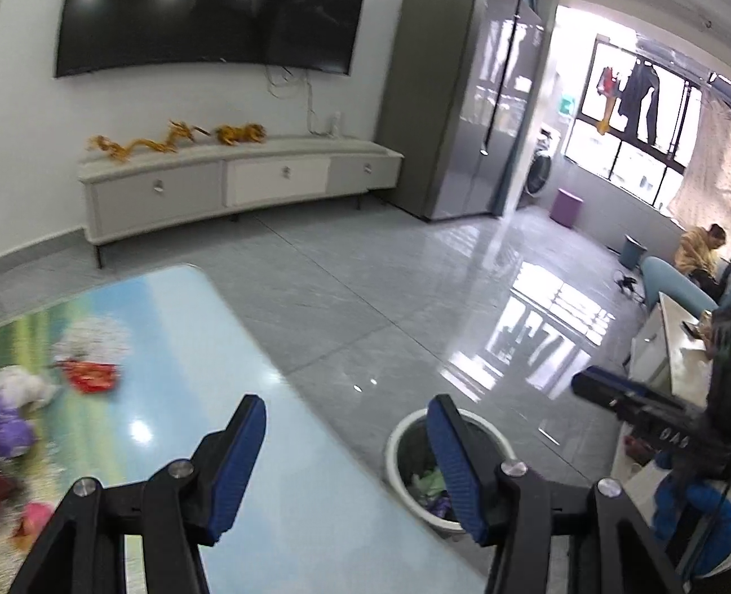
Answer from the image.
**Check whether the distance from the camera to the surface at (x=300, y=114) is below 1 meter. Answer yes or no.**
No.

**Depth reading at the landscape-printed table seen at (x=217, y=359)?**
Close to 0.36 meters.

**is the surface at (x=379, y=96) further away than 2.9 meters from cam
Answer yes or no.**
No.

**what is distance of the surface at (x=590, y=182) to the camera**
The depth is 3.19 meters.

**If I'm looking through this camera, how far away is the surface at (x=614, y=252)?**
It's roughly 3.17 meters from the lens.

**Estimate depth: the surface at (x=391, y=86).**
It's about 2.01 meters away.

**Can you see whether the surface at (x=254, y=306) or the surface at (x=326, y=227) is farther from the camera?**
The surface at (x=326, y=227).

